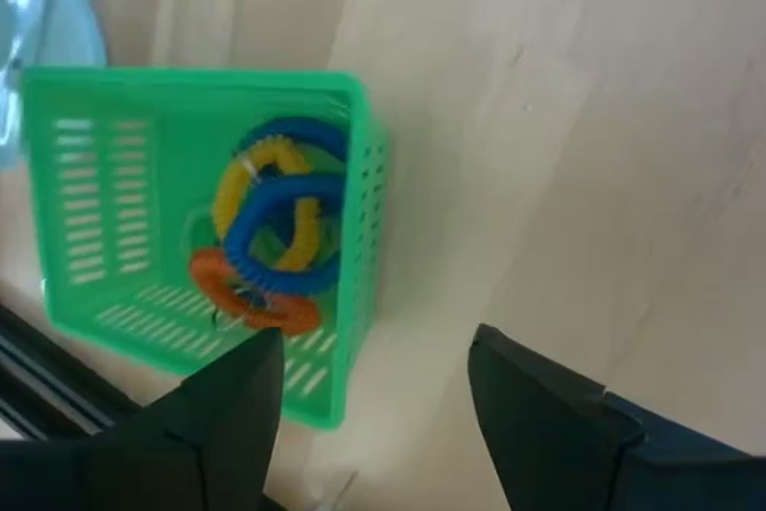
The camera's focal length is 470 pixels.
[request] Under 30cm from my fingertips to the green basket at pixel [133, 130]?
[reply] yes
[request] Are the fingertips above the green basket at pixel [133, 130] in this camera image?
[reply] no
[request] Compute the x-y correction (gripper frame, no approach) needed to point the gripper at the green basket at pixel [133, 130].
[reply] 10.6cm to the left; 4.0cm up
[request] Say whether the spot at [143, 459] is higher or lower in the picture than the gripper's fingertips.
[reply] lower
